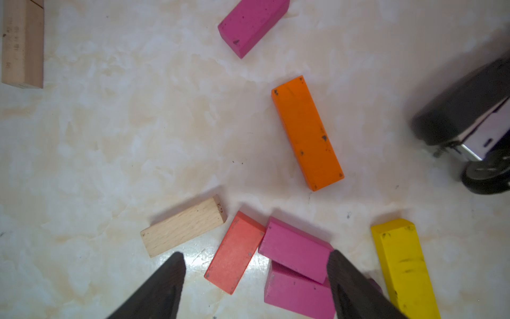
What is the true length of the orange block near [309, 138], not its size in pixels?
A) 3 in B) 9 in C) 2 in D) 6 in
A
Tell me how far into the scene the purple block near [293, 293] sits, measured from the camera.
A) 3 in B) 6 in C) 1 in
B
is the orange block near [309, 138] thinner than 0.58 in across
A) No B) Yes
A
